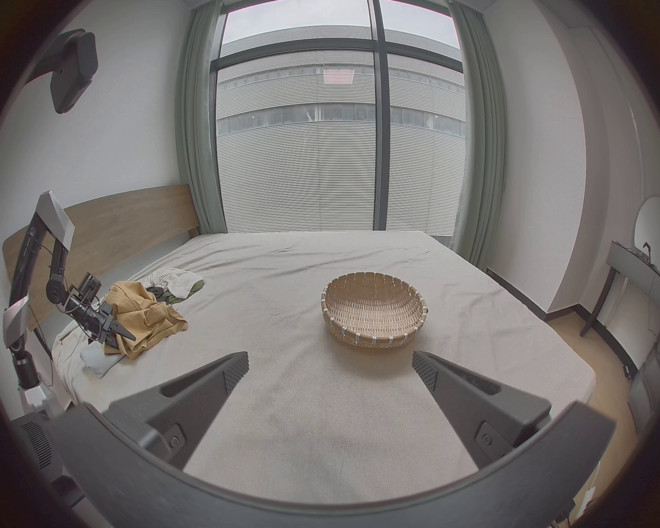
1. Roughly how far is the point at (435, 181) from the point at (427, 124) in the actual scene? (in inches)
about 18.4 inches
2. which of the point at (344, 421) and the point at (468, 310) does the camera see from farther away
the point at (468, 310)
3. Say the depth of the point at (435, 181). (in inches)
about 48.9 inches
4. Work out whether the point at (285, 395) or the point at (427, 124) is the more distant one.
the point at (427, 124)
5. Camera-to-point at (426, 181) range? (in inches)
about 49.2 inches
6. Distance of the point at (361, 161) from camera < 22 inches? True or false?
false
